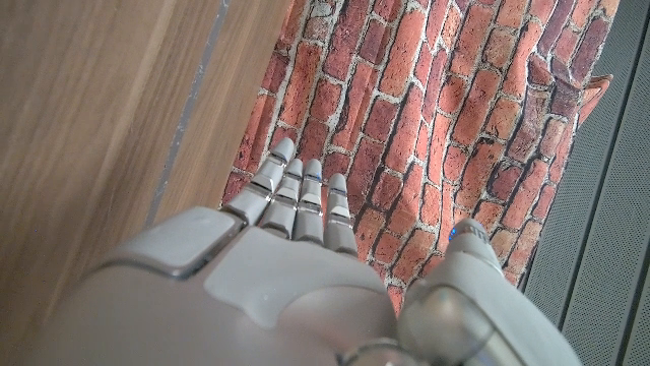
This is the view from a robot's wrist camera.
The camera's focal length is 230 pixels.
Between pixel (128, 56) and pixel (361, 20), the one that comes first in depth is pixel (128, 56).
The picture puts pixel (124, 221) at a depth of 21.3 centimetres.
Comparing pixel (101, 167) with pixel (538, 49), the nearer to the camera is pixel (101, 167).
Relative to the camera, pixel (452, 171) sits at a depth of 62.9 centimetres.
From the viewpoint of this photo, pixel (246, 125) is 50.1 centimetres away.
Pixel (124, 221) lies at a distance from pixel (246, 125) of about 33.0 centimetres.
